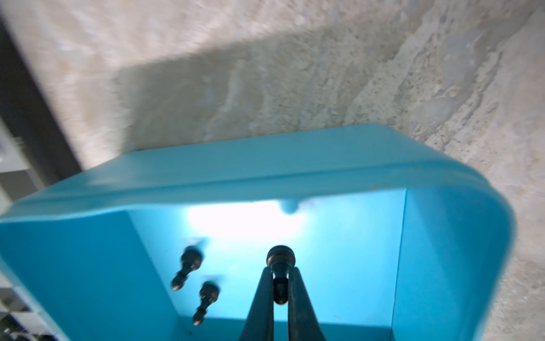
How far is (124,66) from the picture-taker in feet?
0.34

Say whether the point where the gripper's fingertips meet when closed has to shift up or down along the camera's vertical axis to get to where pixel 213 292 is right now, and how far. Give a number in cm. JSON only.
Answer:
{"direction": "down", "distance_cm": 4.3}

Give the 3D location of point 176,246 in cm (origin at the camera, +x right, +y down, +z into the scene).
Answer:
(-7.9, 5.6, 14.5)

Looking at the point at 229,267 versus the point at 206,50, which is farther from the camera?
the point at 229,267

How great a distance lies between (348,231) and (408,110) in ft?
0.24

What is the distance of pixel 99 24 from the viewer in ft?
0.32

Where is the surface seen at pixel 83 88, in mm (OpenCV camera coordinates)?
(-114, -43, 111)

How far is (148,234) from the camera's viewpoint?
5.64 inches

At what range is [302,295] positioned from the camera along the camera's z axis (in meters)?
0.07

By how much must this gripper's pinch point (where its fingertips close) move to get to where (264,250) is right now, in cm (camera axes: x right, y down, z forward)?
(-1.0, 0.5, 4.3)

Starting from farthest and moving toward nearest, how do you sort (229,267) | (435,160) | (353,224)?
(229,267)
(353,224)
(435,160)

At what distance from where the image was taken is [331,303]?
0.488 feet

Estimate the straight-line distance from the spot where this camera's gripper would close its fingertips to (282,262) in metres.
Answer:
0.007

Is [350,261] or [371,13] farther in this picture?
[350,261]

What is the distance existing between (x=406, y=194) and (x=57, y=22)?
0.676 ft

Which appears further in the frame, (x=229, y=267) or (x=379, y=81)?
(x=229, y=267)

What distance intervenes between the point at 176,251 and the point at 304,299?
0.12m

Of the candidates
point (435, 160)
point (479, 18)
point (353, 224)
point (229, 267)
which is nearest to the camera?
point (435, 160)

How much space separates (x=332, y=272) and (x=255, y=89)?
12.4 cm

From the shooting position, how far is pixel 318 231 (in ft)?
0.41

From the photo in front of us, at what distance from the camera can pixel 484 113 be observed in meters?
0.09

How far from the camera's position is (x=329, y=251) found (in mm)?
131

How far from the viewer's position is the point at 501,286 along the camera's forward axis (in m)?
0.13

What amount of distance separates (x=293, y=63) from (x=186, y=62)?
0.06m

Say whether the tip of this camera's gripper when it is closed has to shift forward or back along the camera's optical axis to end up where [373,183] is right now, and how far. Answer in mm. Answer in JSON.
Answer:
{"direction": "back", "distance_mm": 45}

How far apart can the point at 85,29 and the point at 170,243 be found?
0.13 meters

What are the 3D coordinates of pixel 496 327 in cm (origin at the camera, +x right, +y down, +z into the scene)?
(16.2, 11.2, 14.3)
